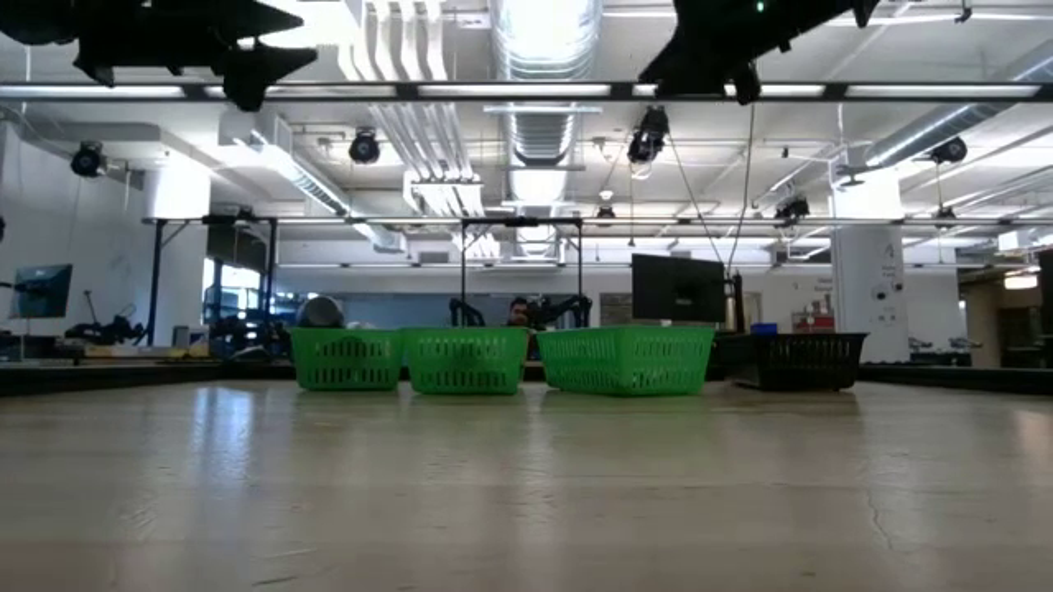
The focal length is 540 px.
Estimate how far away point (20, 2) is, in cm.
44.4
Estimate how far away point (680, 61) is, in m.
0.551
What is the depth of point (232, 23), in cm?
51.7
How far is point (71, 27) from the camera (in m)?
0.470
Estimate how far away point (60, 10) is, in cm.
46.0
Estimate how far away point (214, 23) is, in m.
0.537
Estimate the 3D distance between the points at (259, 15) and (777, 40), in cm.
51.3
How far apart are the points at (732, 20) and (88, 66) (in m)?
0.637
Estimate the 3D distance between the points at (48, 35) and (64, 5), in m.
0.039
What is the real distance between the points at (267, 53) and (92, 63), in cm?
16.0
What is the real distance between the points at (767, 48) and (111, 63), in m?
0.663
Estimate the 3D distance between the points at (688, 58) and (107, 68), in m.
0.595
